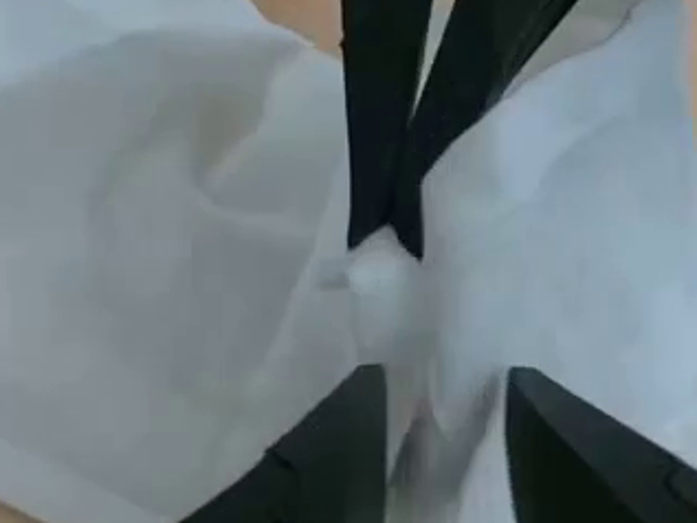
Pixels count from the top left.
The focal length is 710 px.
The camera depth at the spot at pixel (530, 502) is 89 mm.
The estimated depth of the spot at pixel (161, 117) from the camera is 231 mm.
As for the spot at pixel (45, 97) and the spot at pixel (623, 38), the farther away is the spot at pixel (45, 97).
Relative to the camera, the spot at pixel (36, 207) sits at a depth of 208 mm.
